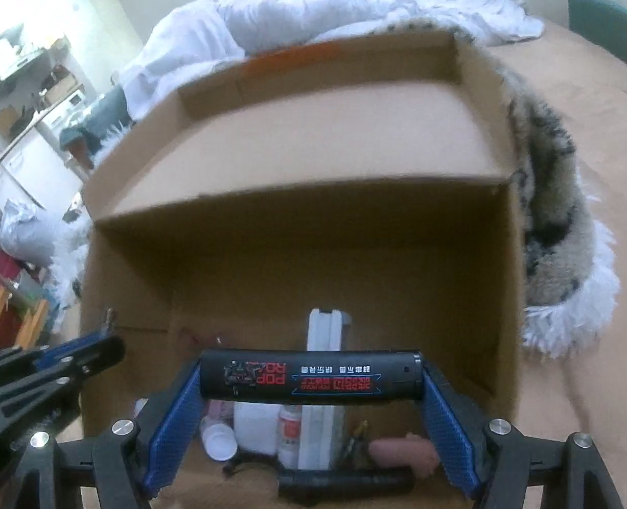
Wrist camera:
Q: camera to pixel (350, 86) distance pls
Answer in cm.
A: 25.6 cm
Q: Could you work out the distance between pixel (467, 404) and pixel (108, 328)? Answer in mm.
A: 206 mm
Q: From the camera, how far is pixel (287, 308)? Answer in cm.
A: 24.6 cm
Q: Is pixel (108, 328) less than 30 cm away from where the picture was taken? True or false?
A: true
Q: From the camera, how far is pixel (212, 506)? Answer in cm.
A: 13.1 cm
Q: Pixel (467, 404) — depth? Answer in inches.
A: 3.1 in
